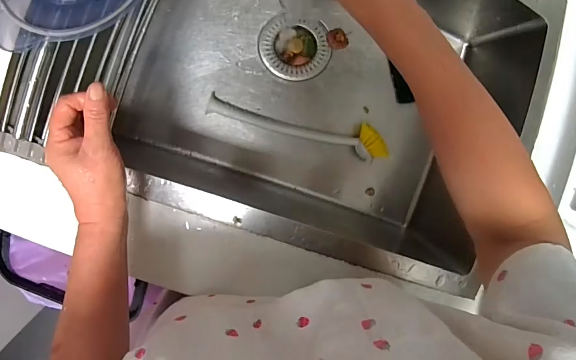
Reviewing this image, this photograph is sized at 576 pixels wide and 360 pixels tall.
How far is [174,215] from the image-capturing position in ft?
1.325

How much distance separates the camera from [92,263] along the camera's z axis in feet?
0.942

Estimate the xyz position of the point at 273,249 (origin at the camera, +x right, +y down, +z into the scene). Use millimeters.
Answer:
(-16, 72, 416)

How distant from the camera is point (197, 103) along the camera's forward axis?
0.595 metres

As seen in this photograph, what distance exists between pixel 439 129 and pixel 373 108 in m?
0.341

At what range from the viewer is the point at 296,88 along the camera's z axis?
612 millimetres

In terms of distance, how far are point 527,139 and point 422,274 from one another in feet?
0.694

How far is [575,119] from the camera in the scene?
1.318ft

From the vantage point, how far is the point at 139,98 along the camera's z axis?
587mm

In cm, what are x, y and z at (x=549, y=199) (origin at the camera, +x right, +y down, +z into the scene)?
(19.8, 0.9, 25.7)

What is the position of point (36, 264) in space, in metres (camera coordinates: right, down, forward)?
(-0.399, 0.123, 0.533)

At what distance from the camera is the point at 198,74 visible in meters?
0.586

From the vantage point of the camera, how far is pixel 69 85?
1.183 ft

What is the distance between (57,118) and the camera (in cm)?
27.6
